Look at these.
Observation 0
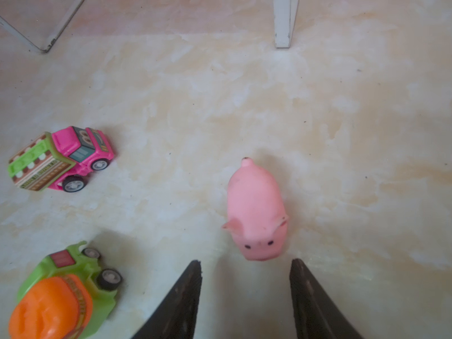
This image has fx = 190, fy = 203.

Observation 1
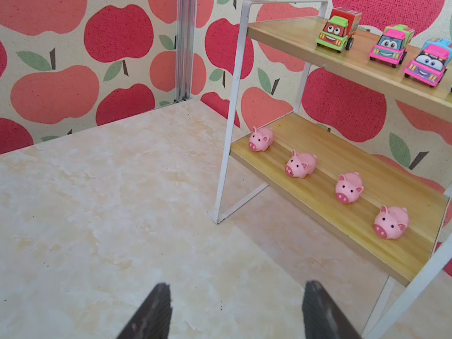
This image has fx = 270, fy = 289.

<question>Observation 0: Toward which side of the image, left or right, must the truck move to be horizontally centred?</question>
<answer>right</answer>
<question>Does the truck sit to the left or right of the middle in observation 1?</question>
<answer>right</answer>
